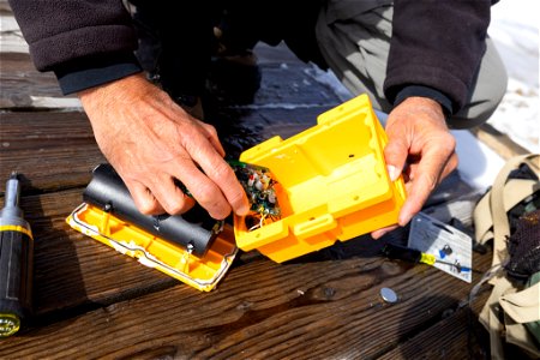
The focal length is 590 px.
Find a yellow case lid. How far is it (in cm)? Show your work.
Location: (157, 247)
Endpoints: (66, 219), (226, 270)
Span in pixels = √((226 − 66)² + (270 − 219)²) = 168 px
Physical span ≈ 17.7 cm
Depth = focal length × physical span / span in pixels = 590 × 17.7 / 168 = 62.2 cm
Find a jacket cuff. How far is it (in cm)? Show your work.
Location: (95, 72)
Endpoints: (58, 79), (138, 63)
Span in pixels = √((138 − 58)² + (79 − 63)²) = 82 px
Physical span ≈ 8.2 cm
Depth = focal length × physical span / span in pixels = 590 × 8.2 / 82 = 59.0 cm
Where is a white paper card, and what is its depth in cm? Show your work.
Location: (443, 245)
Endpoints: (412, 220), (472, 274)
Span in pixels = √((472 − 412)² + (274 − 220)²) = 81 px
Physical span ≈ 11.0 cm
Depth = focal length × physical span / span in pixels = 590 × 11.0 / 81 = 80.1 cm
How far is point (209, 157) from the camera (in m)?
0.556
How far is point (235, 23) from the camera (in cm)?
97.8
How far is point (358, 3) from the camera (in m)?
0.938
